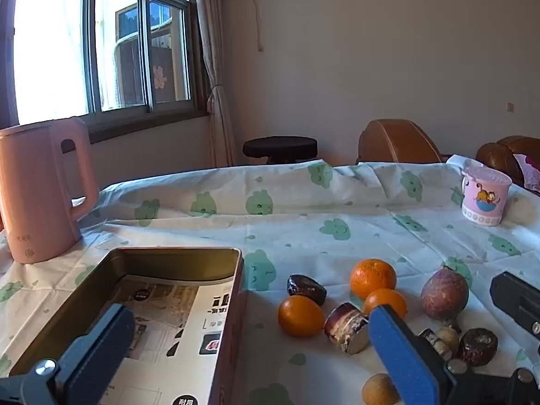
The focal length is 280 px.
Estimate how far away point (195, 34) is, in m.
1.99
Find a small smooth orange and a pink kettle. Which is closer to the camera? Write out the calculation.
Small smooth orange: pixel (301, 317), depth ≈ 21.5 cm
Pink kettle: pixel (39, 213), depth ≈ 34.4 cm
Comparison: 21.5 < 34.4
Closer: small smooth orange
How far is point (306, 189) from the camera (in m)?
0.47
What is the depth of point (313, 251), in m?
0.35
